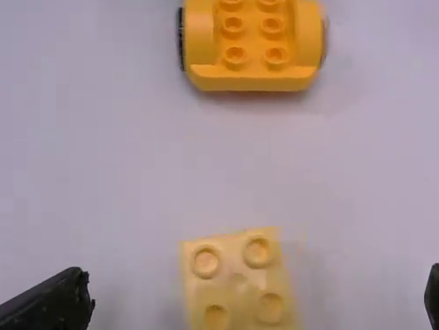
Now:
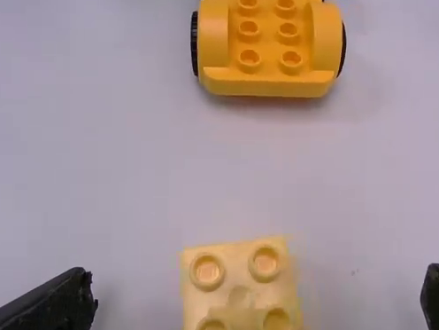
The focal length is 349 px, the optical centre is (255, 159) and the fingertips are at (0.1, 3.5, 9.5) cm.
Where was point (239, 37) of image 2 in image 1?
[224, 34]
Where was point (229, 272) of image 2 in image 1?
[225, 262]
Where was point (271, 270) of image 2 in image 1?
[263, 258]
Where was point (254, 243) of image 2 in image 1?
[247, 234]
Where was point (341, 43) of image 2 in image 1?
[322, 40]
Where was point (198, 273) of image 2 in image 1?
[198, 264]
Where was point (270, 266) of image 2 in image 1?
[262, 255]
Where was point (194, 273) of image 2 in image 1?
[194, 264]
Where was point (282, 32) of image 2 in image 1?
[266, 27]
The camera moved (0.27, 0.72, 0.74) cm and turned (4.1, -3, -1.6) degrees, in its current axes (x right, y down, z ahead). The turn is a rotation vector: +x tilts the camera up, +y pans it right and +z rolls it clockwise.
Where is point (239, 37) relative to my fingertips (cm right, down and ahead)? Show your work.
Same point in image 1: (224, 34)
Lens distortion: small
Without the rotation = (224, 34) rotated by (-4.1, 3, 1.6) degrees = (246, 61)
Shift in y = 61 − 37 = 24 px
Pixels from centre = 61 − 159 = -98 px
Depth = (focal length × move down − pixels from centre × move ahead) ÷ shift = (349 × 0.72 − (-98) × 0.74) ÷ 24 = (251.28 − (-72.52)) ÷ 24 = 323.8 ÷ 24 = 13.5 cm
Right of the camera = (x − centre x) × depth ÷ focal length = (239 − 255) × 13.5 ÷ 349 = -0.6 cm
Down from the camera = (y − centre y) × depth ÷ focal length = (37 − 159) × 13.5 ÷ 349 = -4.7 cm
Offset = (right, down, depth) − fingertips = (-0.6, -4.7, 13.5) − (0.1, 3.5, 9.5) = (-0.7, -8.2, 4.0) cm
If I closed now, would that point be between the fingertips? no
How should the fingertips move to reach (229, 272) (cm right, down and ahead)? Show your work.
Same point in image 1: (225, 262)
Lens distortion: small
Without the rotation = (225, 262) rotated by (-4.1, 3, 1.6) degrees = (240, 289)
Shift in y = 289 − 272 = 17 px
Pixels from centre = 289 − 159 = 130 px
Depth = (focal length × move down − pixels from centre × move ahead) ÷ shift = (349 × 0.72 − 130 × 0.74) ÷ 17 = (251.28 − 96.2) ÷ 17 = 155.08 ÷ 17 = 9.1 cm
Right of the camera = (x − centre x) × depth ÷ focal length = (229 − 255) × 9.1 ÷ 349 = -0.7 cm
Down from the camera = (y − centre y) × depth ÷ focal length = (272 − 159) × 9.1 ÷ 349 = 2.9 cm
Offset = (right, down, depth) − fingertips = (-0.7, 2.9, 9.1) − (0.1, 3.5, 9.5) = (-0.8, -0.6, -0.4) cm
If I closed now, would that point be between the fingertips? yes
